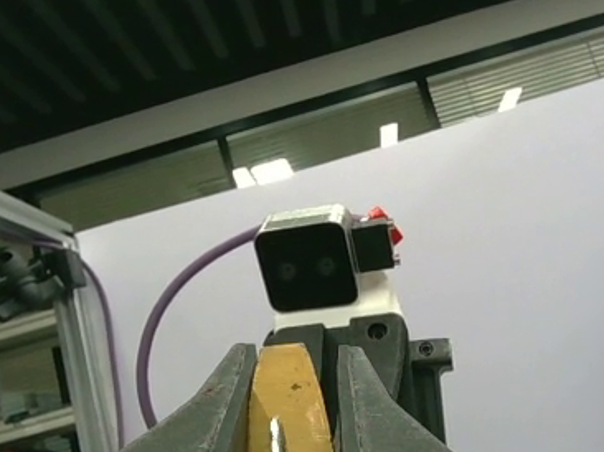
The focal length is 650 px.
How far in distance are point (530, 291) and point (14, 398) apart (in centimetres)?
218.0

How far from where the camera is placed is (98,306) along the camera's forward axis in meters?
0.72

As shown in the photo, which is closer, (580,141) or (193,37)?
(580,141)

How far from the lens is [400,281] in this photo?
68.7 centimetres

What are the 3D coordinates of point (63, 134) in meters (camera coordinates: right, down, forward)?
(-1.148, -0.436, 3.215)

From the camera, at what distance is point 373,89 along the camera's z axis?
3125 mm

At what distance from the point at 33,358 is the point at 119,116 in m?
1.33

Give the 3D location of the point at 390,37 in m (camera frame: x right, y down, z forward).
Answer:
(0.419, -0.884, 3.115)

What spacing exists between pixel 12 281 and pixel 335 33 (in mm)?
2723

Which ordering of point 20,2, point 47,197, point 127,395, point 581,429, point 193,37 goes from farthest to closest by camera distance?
point 47,197 > point 193,37 > point 20,2 > point 127,395 > point 581,429

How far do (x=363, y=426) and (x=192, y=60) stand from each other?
3.15 meters

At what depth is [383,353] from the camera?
0.782 feet

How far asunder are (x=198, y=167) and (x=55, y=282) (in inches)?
98.32

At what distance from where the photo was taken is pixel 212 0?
280.2cm

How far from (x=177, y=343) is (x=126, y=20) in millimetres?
2382

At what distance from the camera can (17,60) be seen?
285.8 centimetres

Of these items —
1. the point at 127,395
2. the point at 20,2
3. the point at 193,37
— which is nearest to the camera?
the point at 127,395

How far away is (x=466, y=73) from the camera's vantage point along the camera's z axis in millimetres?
3116

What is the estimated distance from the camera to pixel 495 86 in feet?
10.15

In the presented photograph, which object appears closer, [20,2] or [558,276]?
[558,276]

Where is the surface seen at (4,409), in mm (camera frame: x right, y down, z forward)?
(-1085, 672, 2347)

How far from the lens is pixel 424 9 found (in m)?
3.10

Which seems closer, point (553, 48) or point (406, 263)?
point (406, 263)
